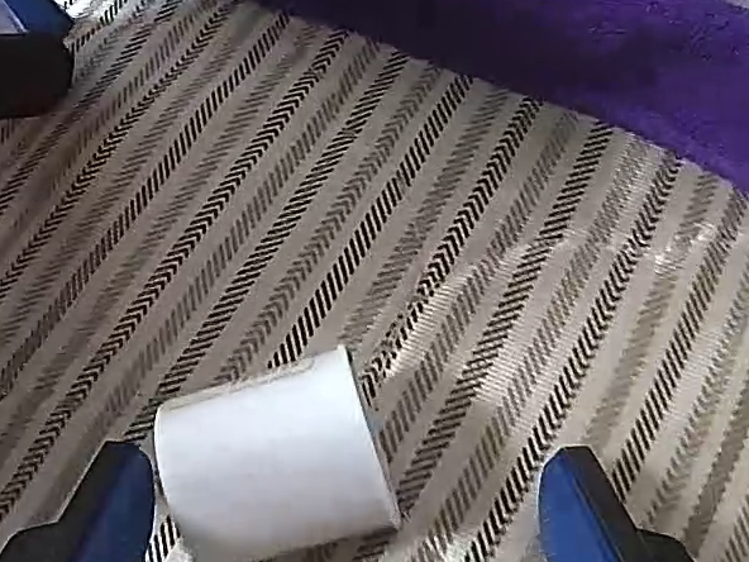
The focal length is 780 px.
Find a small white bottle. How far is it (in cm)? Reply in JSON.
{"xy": [276, 476], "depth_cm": 10.5}
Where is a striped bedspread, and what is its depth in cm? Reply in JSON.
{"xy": [333, 210], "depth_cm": 15.3}
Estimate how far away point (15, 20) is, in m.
0.158
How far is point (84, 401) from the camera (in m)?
0.141
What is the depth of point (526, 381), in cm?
13.2
